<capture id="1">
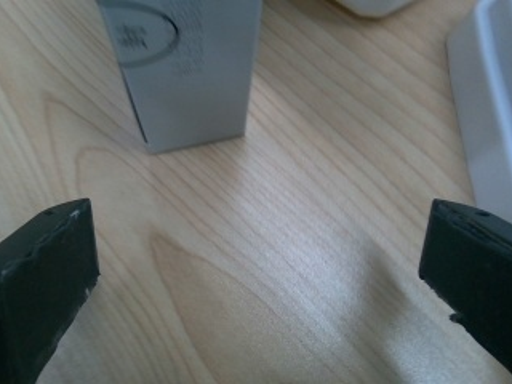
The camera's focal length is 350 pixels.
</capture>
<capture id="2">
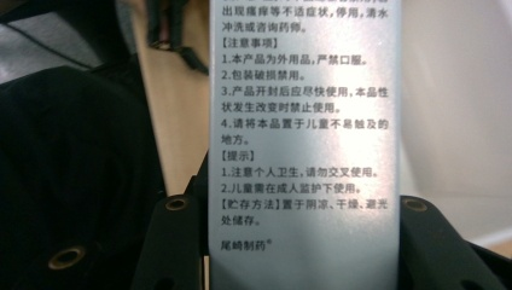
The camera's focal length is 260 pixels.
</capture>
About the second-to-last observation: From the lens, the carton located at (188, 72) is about 9 cm away.
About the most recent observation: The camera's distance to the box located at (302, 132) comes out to 6 cm.
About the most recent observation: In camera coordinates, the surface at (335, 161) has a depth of 6 cm.
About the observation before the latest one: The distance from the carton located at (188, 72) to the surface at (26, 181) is 7 cm.
